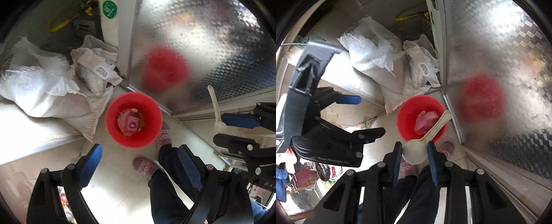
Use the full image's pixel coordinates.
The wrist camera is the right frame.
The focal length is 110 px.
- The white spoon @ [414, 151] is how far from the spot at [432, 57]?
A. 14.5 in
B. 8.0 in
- A
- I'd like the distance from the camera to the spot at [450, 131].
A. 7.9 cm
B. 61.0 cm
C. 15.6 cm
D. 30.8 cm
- B
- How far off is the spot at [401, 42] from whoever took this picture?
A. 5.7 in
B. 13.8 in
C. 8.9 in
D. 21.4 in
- B
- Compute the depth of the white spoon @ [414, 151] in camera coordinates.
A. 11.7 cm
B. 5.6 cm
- A
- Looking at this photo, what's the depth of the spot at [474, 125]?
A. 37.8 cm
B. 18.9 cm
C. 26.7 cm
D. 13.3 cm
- C
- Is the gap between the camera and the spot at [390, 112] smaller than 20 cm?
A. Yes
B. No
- B
